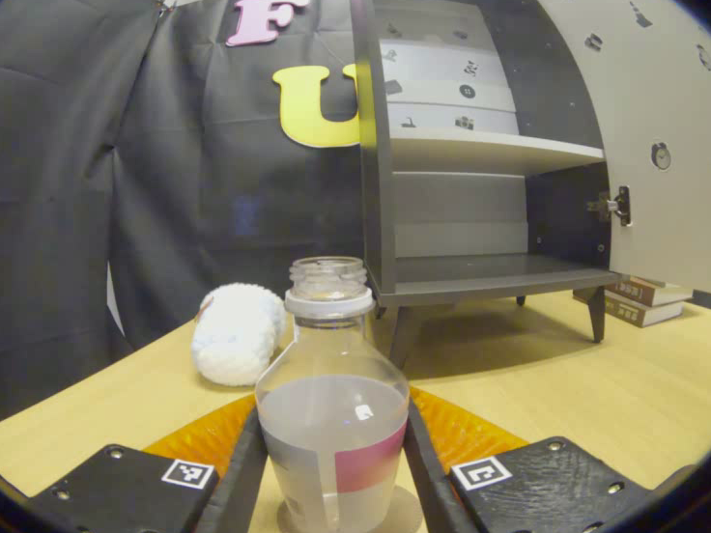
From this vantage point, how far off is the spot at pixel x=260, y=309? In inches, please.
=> 15.8 in
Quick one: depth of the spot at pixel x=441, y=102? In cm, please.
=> 58.0 cm
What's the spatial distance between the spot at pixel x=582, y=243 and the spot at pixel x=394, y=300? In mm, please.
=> 382 mm
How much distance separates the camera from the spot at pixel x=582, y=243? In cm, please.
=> 44.0 cm
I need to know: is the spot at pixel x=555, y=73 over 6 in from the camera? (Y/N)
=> Y
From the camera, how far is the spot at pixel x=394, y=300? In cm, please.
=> 34.5 cm
